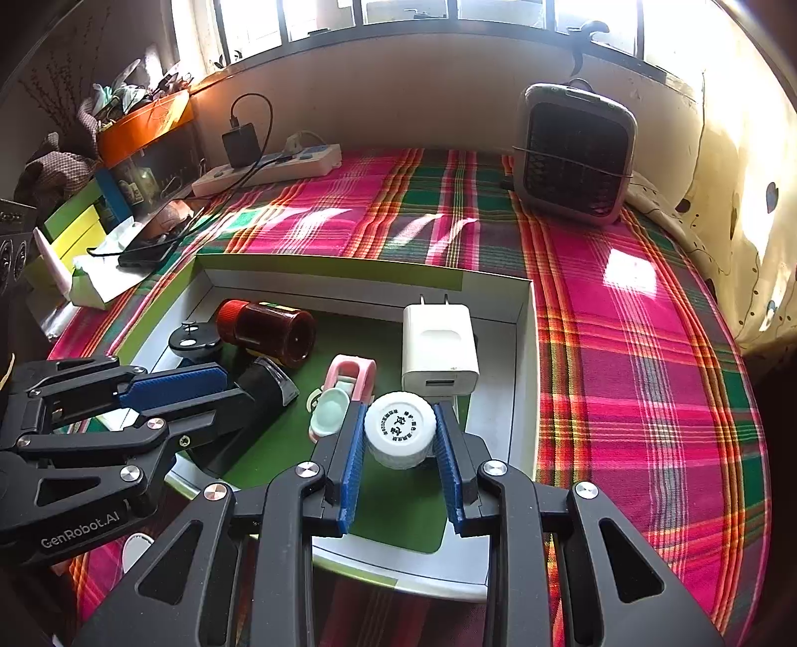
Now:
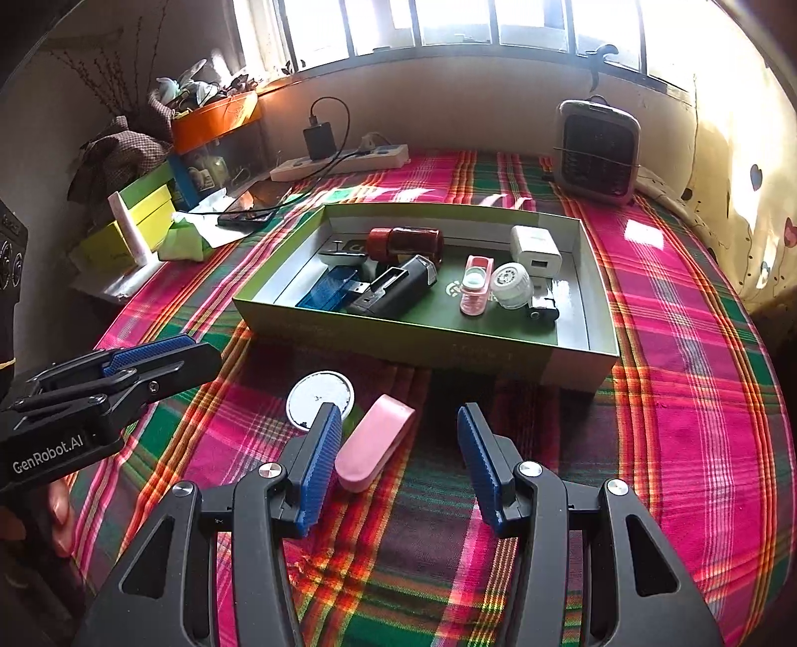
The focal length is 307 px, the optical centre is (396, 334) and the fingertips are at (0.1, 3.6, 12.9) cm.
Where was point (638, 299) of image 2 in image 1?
[607, 406]
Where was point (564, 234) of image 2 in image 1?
[504, 300]
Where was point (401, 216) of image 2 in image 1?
[278, 272]
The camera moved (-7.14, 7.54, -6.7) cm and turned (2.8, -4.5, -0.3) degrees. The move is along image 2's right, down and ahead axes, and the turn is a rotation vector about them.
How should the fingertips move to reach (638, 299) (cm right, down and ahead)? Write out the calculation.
Same point in image 1: (607, 406)
Lens distortion: too large to triangulate
Depth ≈ 19.4 cm
Right of the camera ≈ 19.9 cm
Down from the camera ≈ -2.9 cm
Offset = (right, down, depth) − fingertips = (19.9, -2.9, 19.4) − (0.1, 3.6, 12.9) = (19.8, -6.5, 6.5) cm
Would the fingertips close on that exact spot? no
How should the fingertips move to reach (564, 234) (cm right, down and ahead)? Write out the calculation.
Same point in image 1: (504, 300)
Lens distortion: too large to triangulate
Depth ≈ 22.6 cm
Right of the camera ≈ 14.5 cm
Down from the camera ≈ -8.6 cm
Offset = (right, down, depth) − fingertips = (14.5, -8.6, 22.6) − (0.1, 3.6, 12.9) = (14.4, -12.2, 9.7) cm
Would the fingertips close on that exact spot? no
